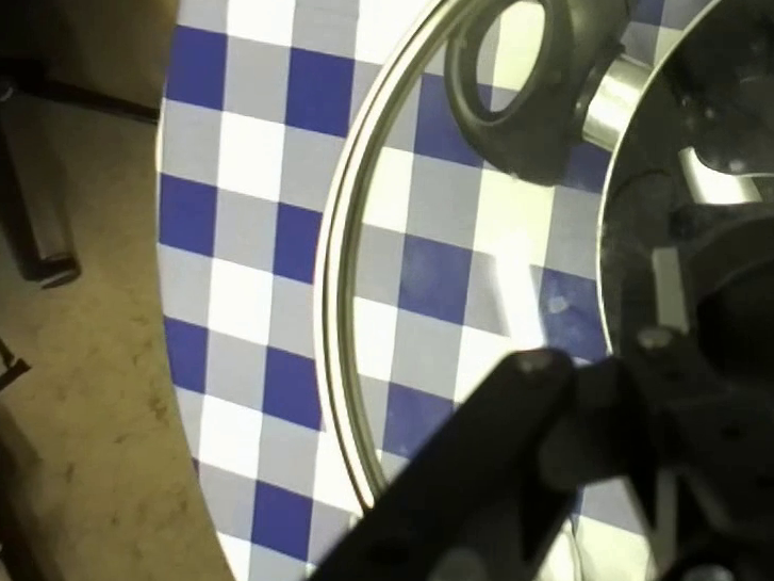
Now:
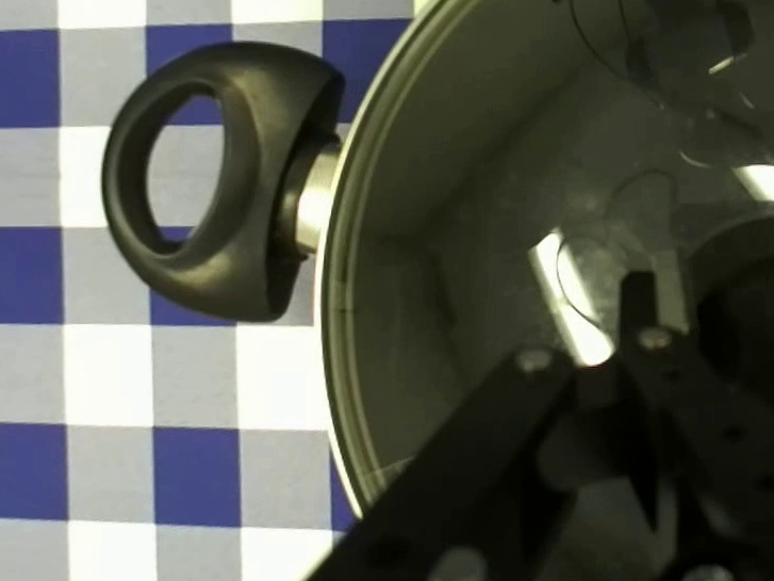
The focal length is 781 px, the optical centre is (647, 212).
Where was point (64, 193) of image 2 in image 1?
[360, 31]
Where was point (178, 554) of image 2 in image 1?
[412, 338]
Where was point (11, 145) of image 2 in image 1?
out of view
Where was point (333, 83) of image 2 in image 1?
[634, 3]
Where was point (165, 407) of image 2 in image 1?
[417, 223]
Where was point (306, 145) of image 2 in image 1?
[605, 53]
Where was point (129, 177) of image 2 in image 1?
[468, 55]
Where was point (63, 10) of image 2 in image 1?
out of view
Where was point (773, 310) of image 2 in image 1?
moved
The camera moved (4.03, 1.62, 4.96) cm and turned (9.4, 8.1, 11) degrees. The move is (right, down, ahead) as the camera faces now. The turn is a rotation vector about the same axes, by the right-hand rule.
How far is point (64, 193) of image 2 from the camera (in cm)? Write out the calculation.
Match in image 1: (360, 31)
Lens distortion: small
Without the rotation = (360, 31) rotated by (-9.4, -8.1, -11) degrees = (215, 225)
Disparity in x = 215 - 64 = 151 px
Pixels from centre = 215 - 647 = -432 px
Depth = (focal length * move right - pixels from centre * move ahead) / disparity = (781 * 4.03 - (-432) * 4.96) / 151 = (3147.43 - (-2142.72)) / 151 = 5290.15 / 151 = 35.0 cm
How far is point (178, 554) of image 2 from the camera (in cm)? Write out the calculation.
Match in image 1: (412, 338)
Lens distortion: small
Without the rotation = (412, 338) rotated by (-9.4, -8.1, -11) degrees = (316, 544)
Disparity in x = 316 - 178 = 138 px
Pixels from centre = 316 - 647 = -331 px
Depth = (focal length * move right - pixels from centre * move ahead) / disparity = (781 * 4.03 - (-331) * 4.96) / 138 = (3147.43 - (-1641.76)) / 138 = 4789.19 / 138 = 34.7 cm
